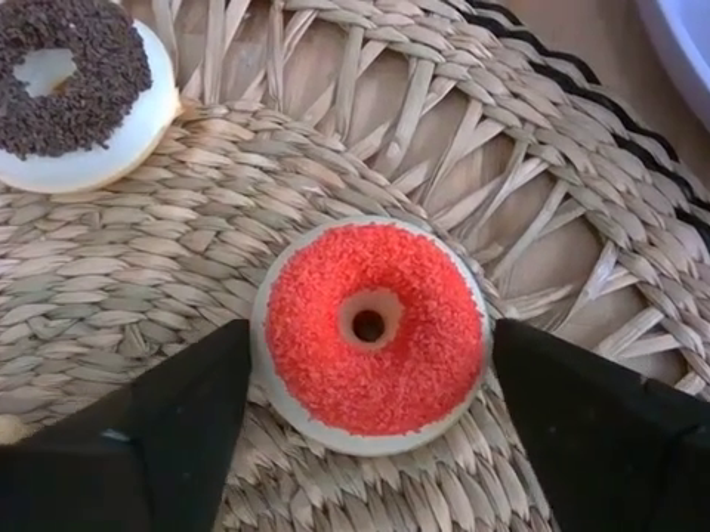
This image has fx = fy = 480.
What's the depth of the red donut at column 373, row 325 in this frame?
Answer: approx. 4.0 inches
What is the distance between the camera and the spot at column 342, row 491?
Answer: approx. 4.3 inches
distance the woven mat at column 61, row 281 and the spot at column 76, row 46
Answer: approx. 2.1 inches
